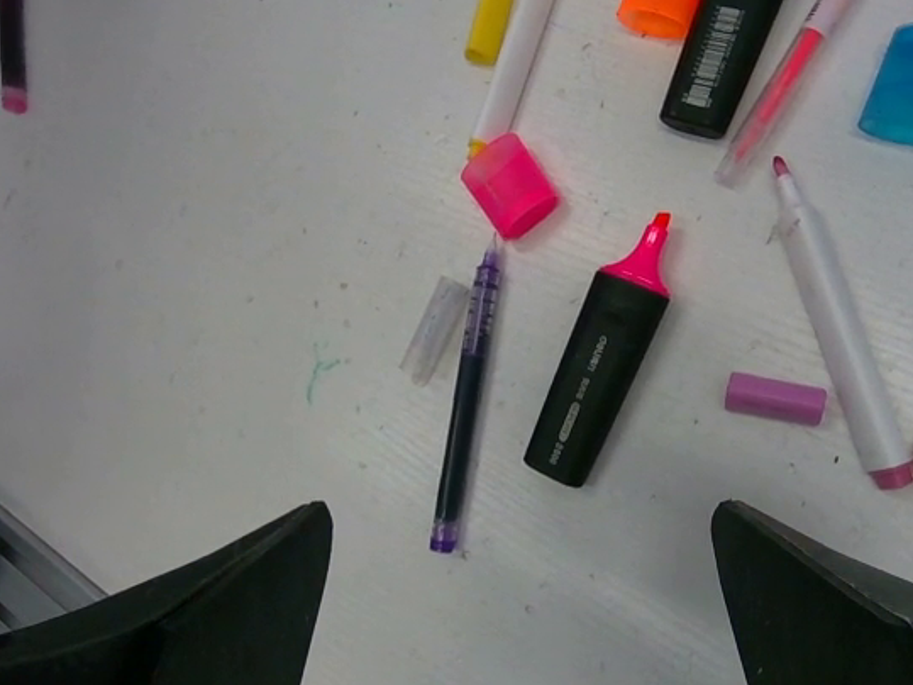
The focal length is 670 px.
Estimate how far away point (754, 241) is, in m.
0.225
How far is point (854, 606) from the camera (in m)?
0.088
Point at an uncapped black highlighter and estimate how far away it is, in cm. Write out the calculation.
Pixel: (602, 377)
Endpoints: (555, 481), (662, 211)
Size in pixels = sqrt((662 - 555)**2 + (481 - 211)**2) = 290 px
True size ~ 9.9 cm
Depth = focal length * true size / size in pixels = 670 * 9.9 / 290 = 22.9 cm
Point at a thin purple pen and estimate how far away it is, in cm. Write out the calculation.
Pixel: (468, 400)
Endpoints: (441, 552), (492, 248)
Size in pixels = sqrt((492 - 441)**2 + (552 - 248)**2) = 308 px
True size ~ 11.6 cm
Depth = focal length * true size / size in pixels = 670 * 11.6 / 308 = 25.2 cm
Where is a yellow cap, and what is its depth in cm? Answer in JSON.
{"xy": [490, 27], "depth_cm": 25.5}
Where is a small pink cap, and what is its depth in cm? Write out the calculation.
Pixel: (776, 397)
Endpoints: (727, 390), (824, 409)
Size in pixels = sqrt((824 - 727)**2 + (409 - 390)**2) = 99 px
True size ~ 3.0 cm
Depth = focal length * true size / size in pixels = 670 * 3.0 / 99 = 20.3 cm
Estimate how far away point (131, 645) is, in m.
0.077
